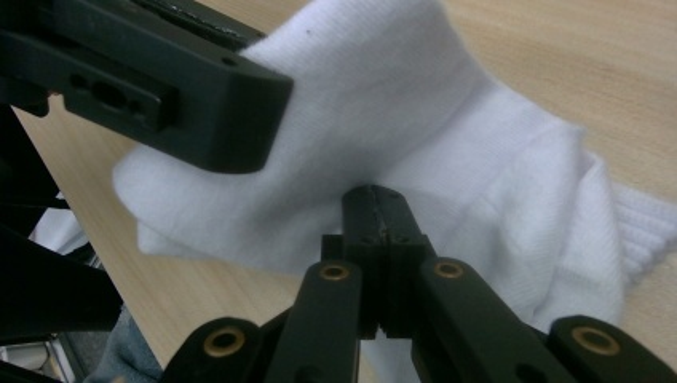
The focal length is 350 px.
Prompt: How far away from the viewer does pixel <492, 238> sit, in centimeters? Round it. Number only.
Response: 9

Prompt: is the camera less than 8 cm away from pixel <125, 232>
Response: no

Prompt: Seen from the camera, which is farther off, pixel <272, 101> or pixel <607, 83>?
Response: pixel <607, 83>

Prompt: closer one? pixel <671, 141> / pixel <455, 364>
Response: pixel <455, 364>

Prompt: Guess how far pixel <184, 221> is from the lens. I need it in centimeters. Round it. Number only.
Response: 8

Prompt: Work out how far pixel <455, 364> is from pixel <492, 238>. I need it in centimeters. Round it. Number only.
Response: 5

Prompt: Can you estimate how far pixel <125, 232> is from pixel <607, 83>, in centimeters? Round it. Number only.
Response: 22

